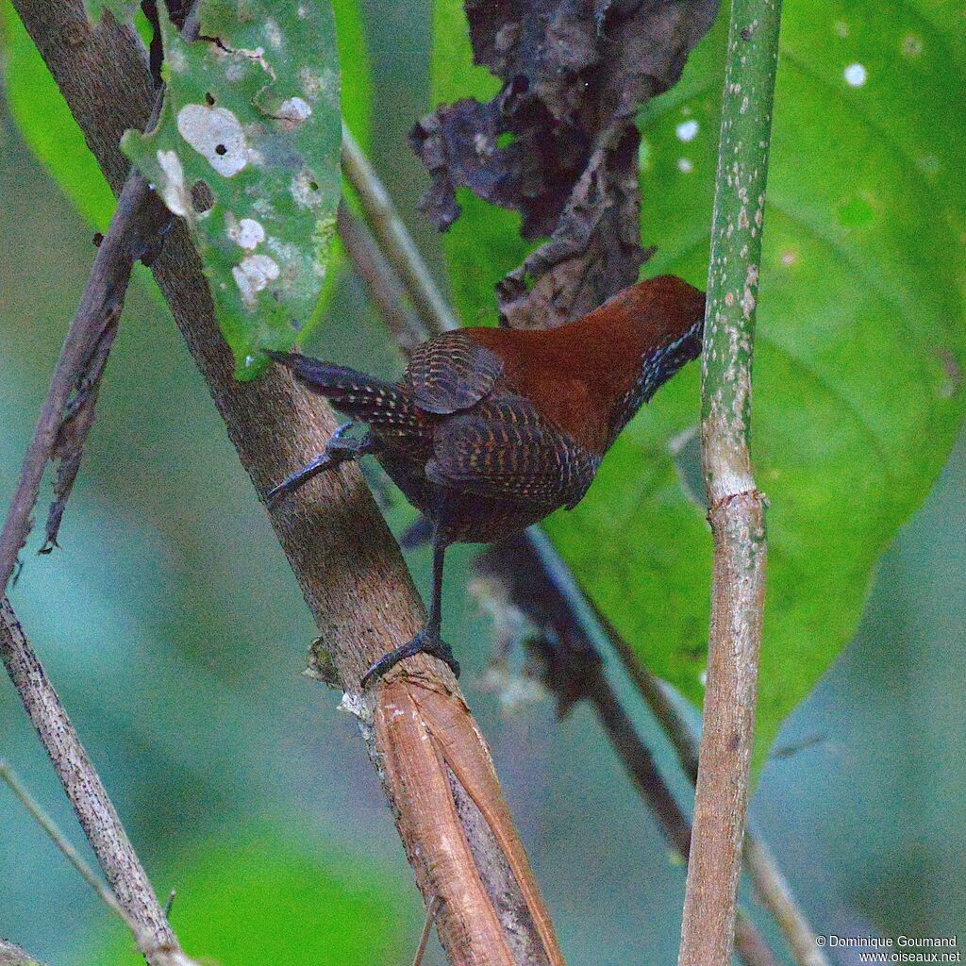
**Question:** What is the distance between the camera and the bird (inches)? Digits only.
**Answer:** 16.5

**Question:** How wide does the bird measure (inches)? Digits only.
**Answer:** 2.1

